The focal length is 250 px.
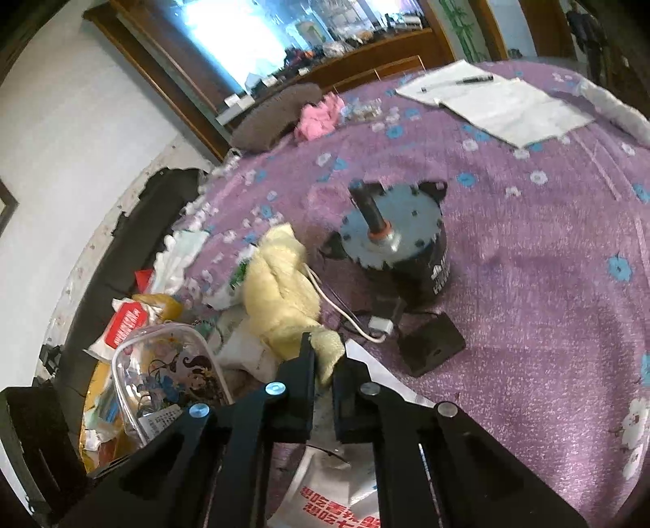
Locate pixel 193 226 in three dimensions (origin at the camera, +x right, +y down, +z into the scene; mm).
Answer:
(-230, -86, 403)

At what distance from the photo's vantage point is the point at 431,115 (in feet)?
0.859

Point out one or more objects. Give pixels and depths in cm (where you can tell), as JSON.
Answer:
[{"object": "yellow soft cloth", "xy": [284, 296]}, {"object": "black motor", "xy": [398, 244], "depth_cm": 11.3}]

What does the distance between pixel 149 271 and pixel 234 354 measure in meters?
0.933

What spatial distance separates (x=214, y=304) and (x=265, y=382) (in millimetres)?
120

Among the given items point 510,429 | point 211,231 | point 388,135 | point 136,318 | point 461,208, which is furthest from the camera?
point 211,231

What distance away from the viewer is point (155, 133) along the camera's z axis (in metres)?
1.218

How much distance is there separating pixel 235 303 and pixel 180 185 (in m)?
1.348

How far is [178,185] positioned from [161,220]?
0.795 ft

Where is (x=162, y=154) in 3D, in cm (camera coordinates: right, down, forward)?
(-106.4, -80.1, 128.5)

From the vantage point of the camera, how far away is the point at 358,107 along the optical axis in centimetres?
37.4

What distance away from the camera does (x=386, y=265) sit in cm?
11.2

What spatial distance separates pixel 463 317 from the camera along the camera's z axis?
12.3 centimetres

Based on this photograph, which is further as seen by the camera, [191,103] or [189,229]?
[191,103]

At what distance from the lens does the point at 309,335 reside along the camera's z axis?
0.387ft

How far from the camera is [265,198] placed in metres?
0.335

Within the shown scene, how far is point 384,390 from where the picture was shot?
3.07 inches

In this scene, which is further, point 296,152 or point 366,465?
point 296,152
